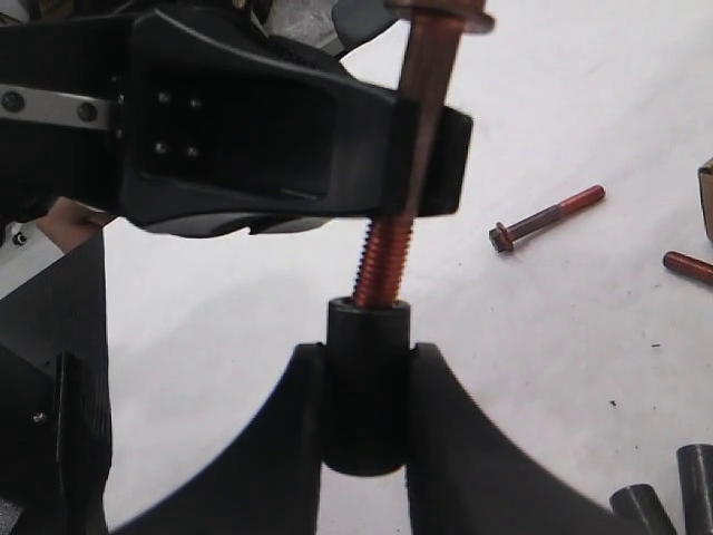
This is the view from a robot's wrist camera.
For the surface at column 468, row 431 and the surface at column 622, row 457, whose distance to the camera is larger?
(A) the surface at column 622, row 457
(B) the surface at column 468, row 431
(A)
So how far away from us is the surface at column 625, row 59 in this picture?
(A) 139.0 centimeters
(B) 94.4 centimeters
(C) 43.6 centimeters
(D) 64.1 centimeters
(C)
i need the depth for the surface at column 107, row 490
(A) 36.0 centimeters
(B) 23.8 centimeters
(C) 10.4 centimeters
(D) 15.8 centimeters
(A)
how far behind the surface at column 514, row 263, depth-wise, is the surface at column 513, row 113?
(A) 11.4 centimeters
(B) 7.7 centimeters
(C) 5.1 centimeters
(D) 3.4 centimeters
(A)
